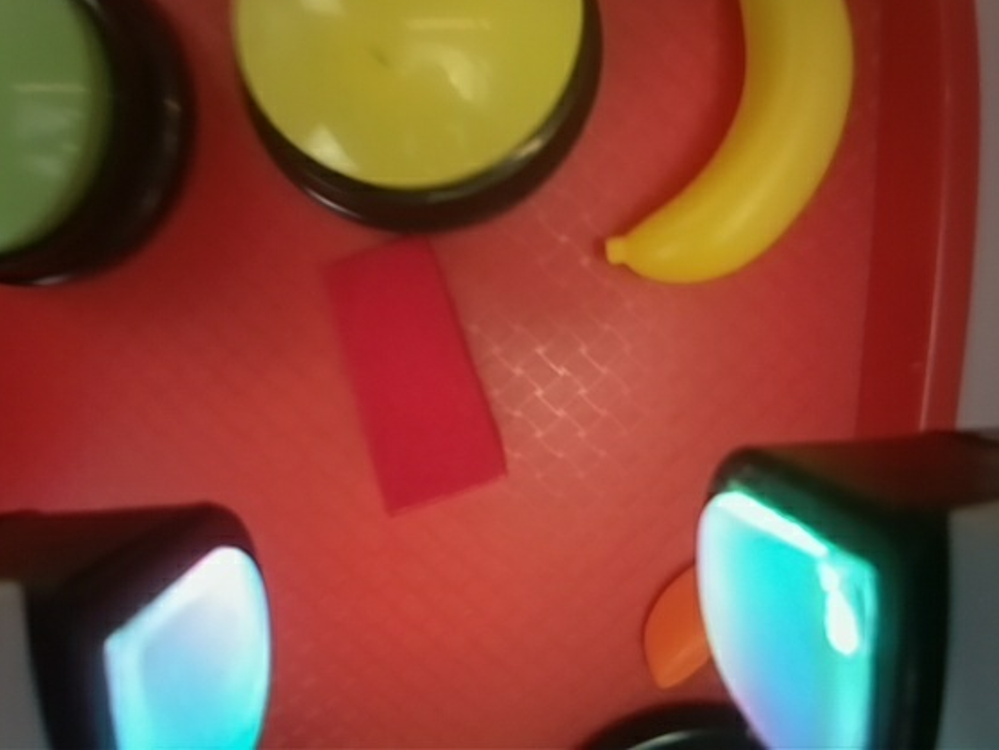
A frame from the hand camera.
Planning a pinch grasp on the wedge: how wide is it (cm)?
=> 3
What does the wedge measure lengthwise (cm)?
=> 7
